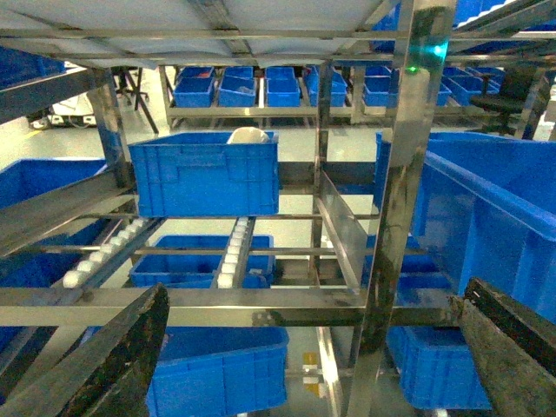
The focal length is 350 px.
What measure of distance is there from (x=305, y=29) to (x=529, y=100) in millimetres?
895

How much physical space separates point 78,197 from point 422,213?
0.852 meters

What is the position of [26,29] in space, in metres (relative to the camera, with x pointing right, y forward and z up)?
(-0.387, 0.517, 0.277)

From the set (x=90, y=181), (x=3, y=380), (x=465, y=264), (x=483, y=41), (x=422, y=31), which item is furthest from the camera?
(x=90, y=181)

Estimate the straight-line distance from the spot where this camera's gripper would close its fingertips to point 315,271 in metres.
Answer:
1.237

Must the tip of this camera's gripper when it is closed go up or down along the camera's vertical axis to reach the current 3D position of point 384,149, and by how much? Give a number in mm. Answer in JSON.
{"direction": "up", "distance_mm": 97}

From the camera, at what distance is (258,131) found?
1027 millimetres

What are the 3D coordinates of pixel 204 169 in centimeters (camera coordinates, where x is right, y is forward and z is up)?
(-17.8, 74.8, 10.1)

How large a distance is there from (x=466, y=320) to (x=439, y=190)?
476mm

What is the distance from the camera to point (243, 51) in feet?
2.336

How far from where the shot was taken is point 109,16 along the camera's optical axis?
0.451 m

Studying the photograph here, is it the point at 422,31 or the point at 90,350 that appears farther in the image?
the point at 422,31

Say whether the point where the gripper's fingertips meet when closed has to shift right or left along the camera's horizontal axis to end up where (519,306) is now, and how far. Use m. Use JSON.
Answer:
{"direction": "right", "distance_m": 0.046}

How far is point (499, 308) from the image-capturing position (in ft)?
0.280

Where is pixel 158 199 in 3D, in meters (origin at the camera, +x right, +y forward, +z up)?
(-0.285, 0.770, 0.039)

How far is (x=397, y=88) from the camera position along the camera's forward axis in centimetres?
33.9

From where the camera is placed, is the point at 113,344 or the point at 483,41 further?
the point at 483,41

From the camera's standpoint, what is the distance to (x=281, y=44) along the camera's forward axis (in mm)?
652

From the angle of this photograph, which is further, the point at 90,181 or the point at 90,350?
the point at 90,181

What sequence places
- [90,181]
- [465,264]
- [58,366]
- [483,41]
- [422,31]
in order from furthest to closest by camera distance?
[90,181]
[483,41]
[465,264]
[422,31]
[58,366]

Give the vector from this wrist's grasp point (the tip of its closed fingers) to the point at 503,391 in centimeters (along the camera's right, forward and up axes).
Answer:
(4.3, -1.5, -2.0)

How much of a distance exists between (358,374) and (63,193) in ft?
2.641

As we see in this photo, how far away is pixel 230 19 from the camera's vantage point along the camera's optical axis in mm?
468

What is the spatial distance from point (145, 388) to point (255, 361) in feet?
2.217

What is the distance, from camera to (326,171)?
1151mm

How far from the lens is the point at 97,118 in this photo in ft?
3.388

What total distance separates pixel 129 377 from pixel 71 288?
522 mm
